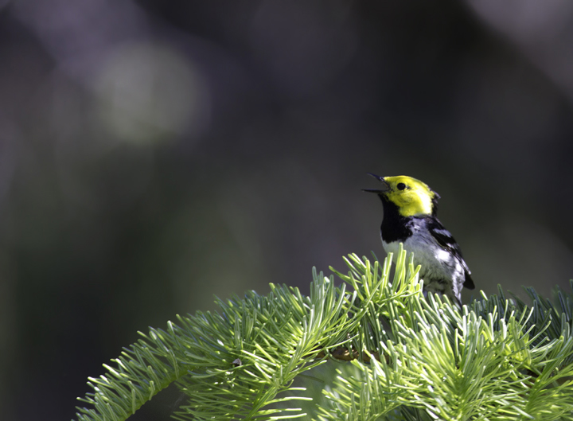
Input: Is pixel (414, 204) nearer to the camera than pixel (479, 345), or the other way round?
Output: pixel (479, 345)
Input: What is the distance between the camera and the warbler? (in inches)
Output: 12.8in
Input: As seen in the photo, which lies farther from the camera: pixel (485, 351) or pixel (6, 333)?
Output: pixel (6, 333)
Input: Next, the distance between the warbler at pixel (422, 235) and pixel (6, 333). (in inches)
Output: 11.7in
